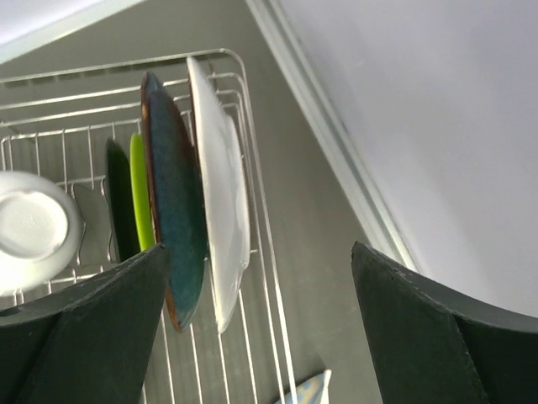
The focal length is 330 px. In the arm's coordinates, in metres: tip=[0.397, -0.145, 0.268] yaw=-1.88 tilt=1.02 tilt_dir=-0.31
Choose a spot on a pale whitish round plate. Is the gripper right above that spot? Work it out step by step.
Pale whitish round plate: at (219, 151)
Going straight down, the gripper lands at: (263, 251)
Offset right in the image ≈ -0.024 m
Offset up in the image ≈ 0.056 m
Image right, in the arm's axes = (cos(yaw), sin(yaw)) = (cos(-1.88), sin(-1.88)) = (-0.304, -0.953)
Image up, in the arm's axes = (-sin(yaw), cos(yaw)) = (0.953, -0.304)
Move = offset right × image right + offset up × image up = -0.024 × (-0.304, -0.953) + 0.056 × (0.953, -0.304) = (0.061, 0.006) m
New position = tip + move = (0.397, -0.145) + (0.061, 0.006) = (0.458, -0.139) m
Distance to move = √(0.061² + 0.006²) = 0.061 m
Lined up (within 0.02 m)? 0.061 ≥ 0.02, so no
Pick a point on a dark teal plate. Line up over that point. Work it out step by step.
Dark teal plate: at (174, 181)
Going straight down, the gripper lands at: (263, 251)
Offset right in the image ≈ -0.050 m
Offset up in the image ≈ 0.040 m
Image right, in the arm's axes = (cos(yaw), sin(yaw)) = (cos(-1.88), sin(-1.88)) = (-0.304, -0.953)
Image up, in the arm's axes = (-sin(yaw), cos(yaw)) = (0.953, -0.304)
Move = offset right × image right + offset up × image up = -0.050 × (-0.304, -0.953) + 0.040 × (0.953, -0.304) = (0.053, 0.035) m
New position = tip + move = (0.397, -0.145) + (0.053, 0.035) = (0.450, -0.110) m
Distance to move = √(0.053² + 0.035²) = 0.064 m
Lined up already (within 0.02 m)? 0.064 ≥ 0.02, so no
